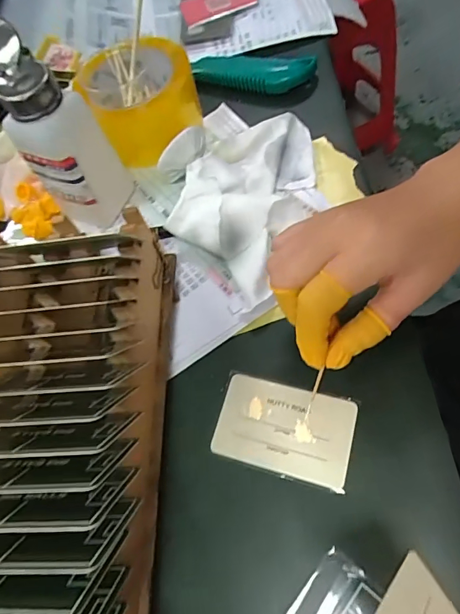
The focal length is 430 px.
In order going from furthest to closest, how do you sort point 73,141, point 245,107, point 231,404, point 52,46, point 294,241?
point 52,46
point 245,107
point 73,141
point 231,404
point 294,241

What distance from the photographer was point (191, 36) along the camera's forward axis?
467 millimetres

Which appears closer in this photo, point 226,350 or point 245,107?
point 226,350

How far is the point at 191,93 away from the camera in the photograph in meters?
0.396

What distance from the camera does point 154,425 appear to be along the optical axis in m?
0.269

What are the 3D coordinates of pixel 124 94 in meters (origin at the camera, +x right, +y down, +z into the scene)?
(-0.102, -0.205, 0.413)

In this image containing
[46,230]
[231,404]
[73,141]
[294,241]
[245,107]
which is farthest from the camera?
[245,107]

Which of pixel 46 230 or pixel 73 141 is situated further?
pixel 46 230

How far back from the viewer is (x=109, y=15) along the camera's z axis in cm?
48.8

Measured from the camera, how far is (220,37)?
0.463 m

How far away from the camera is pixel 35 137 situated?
1.020 feet

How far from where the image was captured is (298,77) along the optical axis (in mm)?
406

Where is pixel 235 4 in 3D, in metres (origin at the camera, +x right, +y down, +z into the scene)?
(0.006, -0.333, 0.473)

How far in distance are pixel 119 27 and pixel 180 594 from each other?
1.762 feet

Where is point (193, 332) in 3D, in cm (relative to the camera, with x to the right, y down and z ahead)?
(-2.7, 1.9, 31.7)

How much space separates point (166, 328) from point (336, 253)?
133 mm

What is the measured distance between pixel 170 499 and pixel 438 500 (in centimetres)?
16.0

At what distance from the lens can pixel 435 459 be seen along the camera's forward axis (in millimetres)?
256

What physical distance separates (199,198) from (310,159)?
4.47 inches

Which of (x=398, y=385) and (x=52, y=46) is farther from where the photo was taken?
(x=52, y=46)

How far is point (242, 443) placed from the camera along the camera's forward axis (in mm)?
275

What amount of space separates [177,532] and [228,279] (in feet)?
0.583

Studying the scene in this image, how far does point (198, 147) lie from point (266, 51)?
15.7 cm
